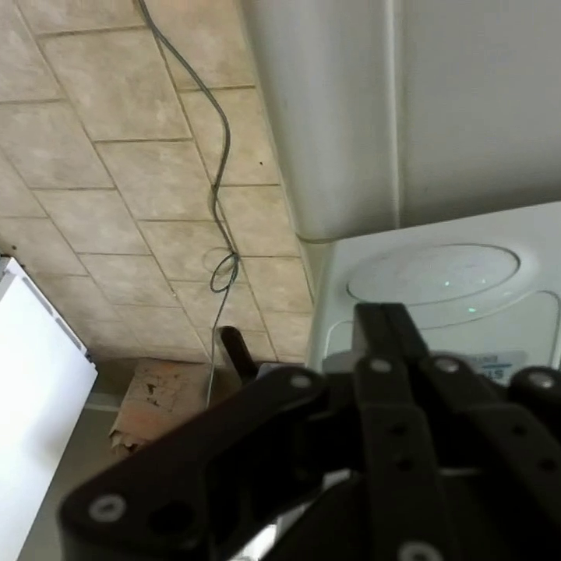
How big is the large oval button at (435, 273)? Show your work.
Real size ≈ 6.3 cm
Edge pixels: (348, 282), (518, 265)
Size in the image = √((518 − 348)² + (282 − 265)²) = 171 px
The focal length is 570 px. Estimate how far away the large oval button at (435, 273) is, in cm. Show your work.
Depth = focal length × real size / size in the image = 570 × 6.3 / 171 = 21.0 cm
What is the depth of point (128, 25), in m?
1.291
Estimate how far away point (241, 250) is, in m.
1.866
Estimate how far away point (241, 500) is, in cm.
10.3
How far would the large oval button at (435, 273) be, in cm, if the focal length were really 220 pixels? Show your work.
Depth = focal length × real size / size in the image = 220 × 6.3 / 171 = 8.1 cm
